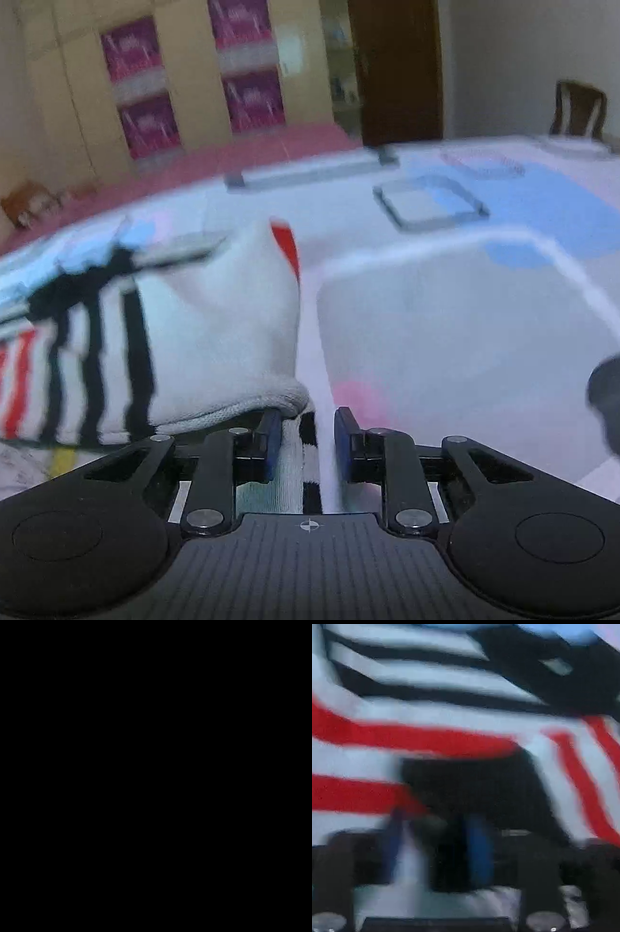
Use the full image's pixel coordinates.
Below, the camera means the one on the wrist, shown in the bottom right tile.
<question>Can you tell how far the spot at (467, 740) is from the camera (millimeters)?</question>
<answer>226</answer>
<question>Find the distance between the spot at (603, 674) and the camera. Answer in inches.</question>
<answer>13.1</answer>
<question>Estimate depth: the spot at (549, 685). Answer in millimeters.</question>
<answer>297</answer>
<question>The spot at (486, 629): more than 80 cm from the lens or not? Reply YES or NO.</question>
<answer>NO</answer>
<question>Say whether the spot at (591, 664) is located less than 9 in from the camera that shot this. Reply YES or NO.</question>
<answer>NO</answer>
